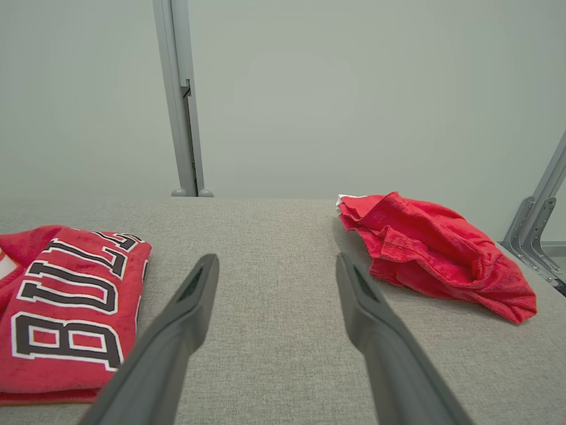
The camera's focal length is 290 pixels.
How far into the scene is the spot at pixel (266, 343), counting from the camera? Use millimetres. No need to be exact.
210
How far into the scene is the spot at pixel (197, 235), counting from the camera? Use millimetres. No need to be exact.
335
How far into the scene is the spot at pixel (122, 284), counting from the camera? Use millimetres. No need to be exact.
210
How far into the scene is the spot at pixel (17, 349), counting from the camera? Use millimetres. No need to be exact.
151
How far into the scene is the spot at pixel (487, 407), counting from the camera? Use millimetres. No need to be exact.
181
How far into the scene is the spot at pixel (240, 397), counting from the camera? Use millimetres. No need to be exact.
174
Now find how far the spot at pixel (266, 343) is from the spot at pixel (17, 349). Use millimetres. No need to be exact.
153
